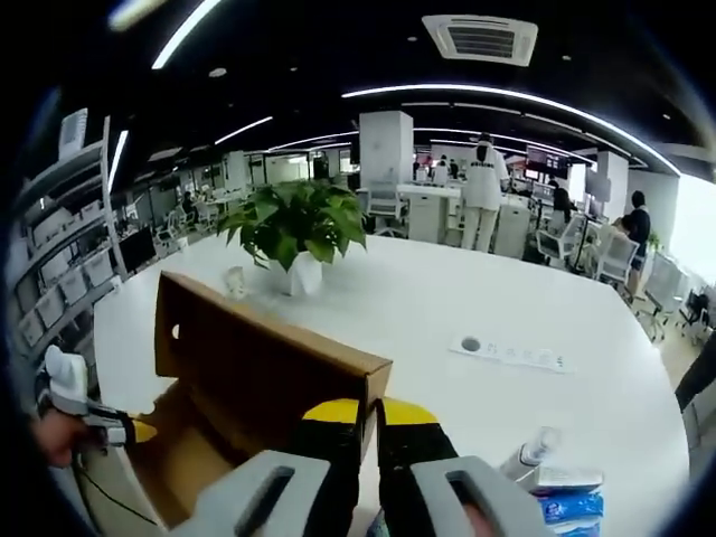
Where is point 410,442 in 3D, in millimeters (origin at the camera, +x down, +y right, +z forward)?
(52, 13, 68)

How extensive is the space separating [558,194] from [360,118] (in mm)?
4420

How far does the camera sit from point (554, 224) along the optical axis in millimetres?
1993

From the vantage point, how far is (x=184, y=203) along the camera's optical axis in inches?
156.65

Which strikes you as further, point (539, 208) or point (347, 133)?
point (347, 133)

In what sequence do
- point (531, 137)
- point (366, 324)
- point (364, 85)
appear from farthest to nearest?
point (531, 137), point (364, 85), point (366, 324)

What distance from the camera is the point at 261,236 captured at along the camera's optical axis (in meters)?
0.50

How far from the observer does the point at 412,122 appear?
4605 mm

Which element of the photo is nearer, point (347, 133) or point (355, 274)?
point (355, 274)

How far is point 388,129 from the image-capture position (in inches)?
170.38

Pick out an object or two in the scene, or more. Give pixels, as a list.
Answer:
- raised lid (269, 369)

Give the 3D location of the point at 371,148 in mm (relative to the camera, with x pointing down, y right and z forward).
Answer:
(-3152, 29, 4619)

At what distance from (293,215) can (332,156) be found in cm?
547.9

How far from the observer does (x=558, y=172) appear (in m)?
2.06

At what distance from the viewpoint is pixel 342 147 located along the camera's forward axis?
4.89 meters

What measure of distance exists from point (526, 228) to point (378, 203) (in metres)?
2.00

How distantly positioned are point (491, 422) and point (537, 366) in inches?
6.88

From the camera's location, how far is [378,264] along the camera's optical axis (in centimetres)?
79.4
